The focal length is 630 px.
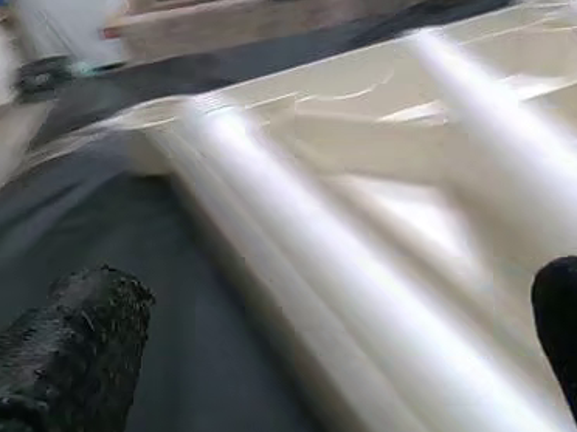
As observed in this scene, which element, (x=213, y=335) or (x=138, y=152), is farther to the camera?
(x=138, y=152)

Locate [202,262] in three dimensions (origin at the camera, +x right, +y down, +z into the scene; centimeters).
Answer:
(-4.1, 2.3, 30.7)

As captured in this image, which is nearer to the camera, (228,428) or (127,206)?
(228,428)

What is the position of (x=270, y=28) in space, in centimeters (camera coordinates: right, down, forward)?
(-2.6, -29.4, 101.3)

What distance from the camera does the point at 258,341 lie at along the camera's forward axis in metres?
0.246

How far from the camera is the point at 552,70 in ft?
1.276

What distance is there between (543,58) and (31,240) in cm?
32.6

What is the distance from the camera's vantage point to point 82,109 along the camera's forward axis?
0.595 metres

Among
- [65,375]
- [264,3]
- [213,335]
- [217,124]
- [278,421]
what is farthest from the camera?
[264,3]

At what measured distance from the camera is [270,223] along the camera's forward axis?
26.4 centimetres

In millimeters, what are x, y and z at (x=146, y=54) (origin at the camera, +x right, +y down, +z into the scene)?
(-222, -254, 1021)

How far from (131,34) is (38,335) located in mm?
1001

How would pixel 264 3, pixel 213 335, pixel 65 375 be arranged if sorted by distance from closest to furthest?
1. pixel 65 375
2. pixel 213 335
3. pixel 264 3

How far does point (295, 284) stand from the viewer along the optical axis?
236 mm

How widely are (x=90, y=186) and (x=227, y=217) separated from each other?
0.539 feet

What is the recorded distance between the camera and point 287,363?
0.233m

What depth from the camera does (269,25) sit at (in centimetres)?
101.1

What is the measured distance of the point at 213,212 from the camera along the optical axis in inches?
12.22

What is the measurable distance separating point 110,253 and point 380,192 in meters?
0.142

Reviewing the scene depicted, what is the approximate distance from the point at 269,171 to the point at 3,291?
147mm

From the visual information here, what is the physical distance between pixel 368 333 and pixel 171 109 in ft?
0.868

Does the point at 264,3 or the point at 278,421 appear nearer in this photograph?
the point at 278,421

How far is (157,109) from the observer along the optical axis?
1.413ft
